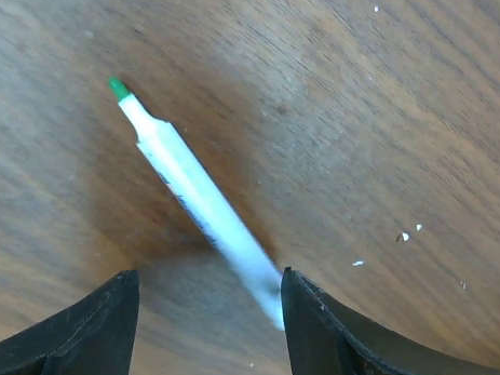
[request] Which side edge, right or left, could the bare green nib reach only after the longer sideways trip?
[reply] right
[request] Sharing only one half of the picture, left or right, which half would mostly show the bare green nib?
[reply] left
